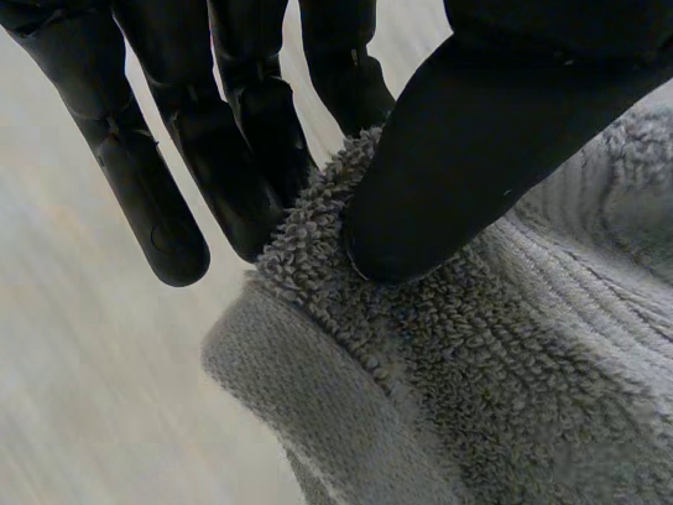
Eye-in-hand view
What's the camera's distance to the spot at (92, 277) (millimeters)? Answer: Its depth is about 507 millimeters.
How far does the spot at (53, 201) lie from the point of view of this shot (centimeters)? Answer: I'd estimate 50.5 centimeters.
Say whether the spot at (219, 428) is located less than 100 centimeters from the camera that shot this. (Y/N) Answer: Y
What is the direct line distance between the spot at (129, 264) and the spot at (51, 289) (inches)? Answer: 3.2 inches
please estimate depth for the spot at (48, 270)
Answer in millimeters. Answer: Depth: 498 millimeters.
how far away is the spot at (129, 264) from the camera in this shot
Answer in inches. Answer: Estimated at 20.4 inches.
